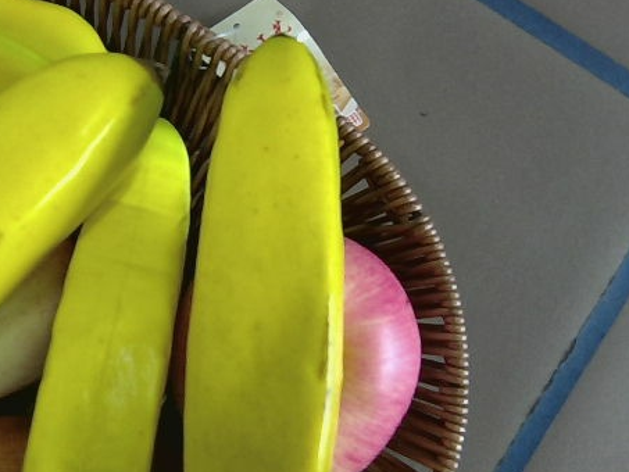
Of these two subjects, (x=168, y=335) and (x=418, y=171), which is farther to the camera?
(x=418, y=171)

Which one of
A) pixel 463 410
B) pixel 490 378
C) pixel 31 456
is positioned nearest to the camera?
pixel 31 456

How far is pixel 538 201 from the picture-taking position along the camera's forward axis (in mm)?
276

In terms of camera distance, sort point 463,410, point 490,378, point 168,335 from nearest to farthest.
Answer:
point 168,335 < point 463,410 < point 490,378

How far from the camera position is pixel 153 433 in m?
0.176

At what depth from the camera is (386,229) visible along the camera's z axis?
234 mm

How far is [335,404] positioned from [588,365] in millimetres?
169

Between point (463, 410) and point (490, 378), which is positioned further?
point (490, 378)

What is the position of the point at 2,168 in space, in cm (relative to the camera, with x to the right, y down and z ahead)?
(-7.9, -1.7, 15.8)

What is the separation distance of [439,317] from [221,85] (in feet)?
0.379

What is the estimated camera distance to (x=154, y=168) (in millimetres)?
205

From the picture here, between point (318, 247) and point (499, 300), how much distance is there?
0.474 feet

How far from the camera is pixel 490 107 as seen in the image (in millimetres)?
276

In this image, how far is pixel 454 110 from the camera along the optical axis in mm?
274

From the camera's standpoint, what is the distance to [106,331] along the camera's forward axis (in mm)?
175

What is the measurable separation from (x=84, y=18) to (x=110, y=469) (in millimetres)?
156

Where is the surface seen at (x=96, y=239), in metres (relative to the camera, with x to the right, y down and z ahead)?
(-0.065, 0.001, 0.187)

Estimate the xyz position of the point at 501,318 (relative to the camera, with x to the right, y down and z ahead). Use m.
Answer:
(0.078, 0.035, 0.273)

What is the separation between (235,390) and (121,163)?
0.074 meters

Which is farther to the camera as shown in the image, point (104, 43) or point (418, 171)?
point (418, 171)

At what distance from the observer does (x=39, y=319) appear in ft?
0.645

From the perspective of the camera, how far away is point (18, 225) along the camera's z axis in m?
0.158

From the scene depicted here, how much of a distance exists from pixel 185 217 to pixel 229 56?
0.060 meters
